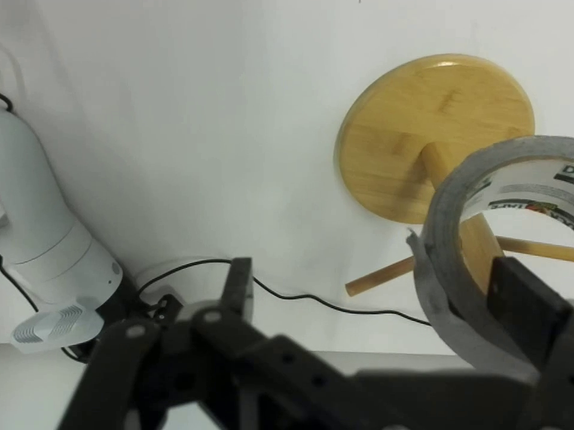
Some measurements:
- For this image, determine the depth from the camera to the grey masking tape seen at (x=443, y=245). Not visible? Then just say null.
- Roughly 0.183 meters
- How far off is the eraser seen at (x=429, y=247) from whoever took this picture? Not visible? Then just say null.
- null
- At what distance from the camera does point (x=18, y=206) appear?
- Roughly 0.371 meters
